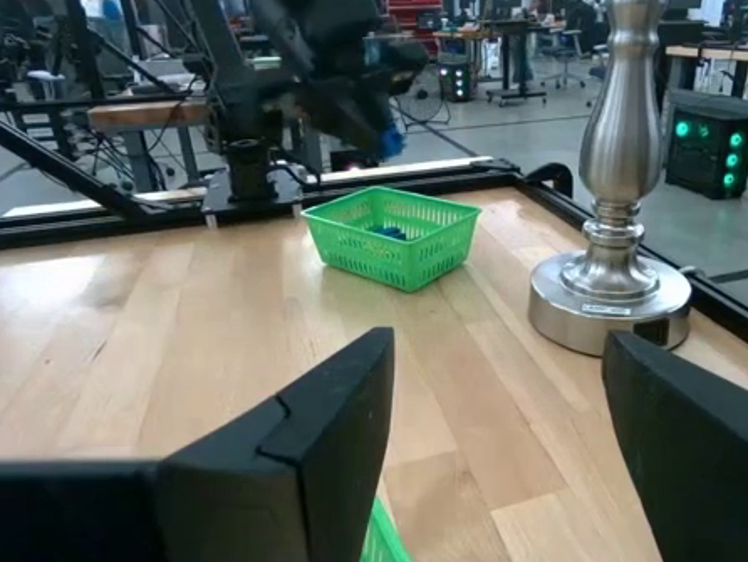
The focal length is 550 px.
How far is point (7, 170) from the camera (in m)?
3.329
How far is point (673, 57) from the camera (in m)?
3.229
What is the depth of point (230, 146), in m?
0.670
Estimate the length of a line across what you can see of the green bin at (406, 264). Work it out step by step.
Real size ≈ 16.0 cm
Edges: (307, 219), (466, 254)
Size in pixels = sqrt((466 - 307)^2 + (254 - 219)^2) = 163 px
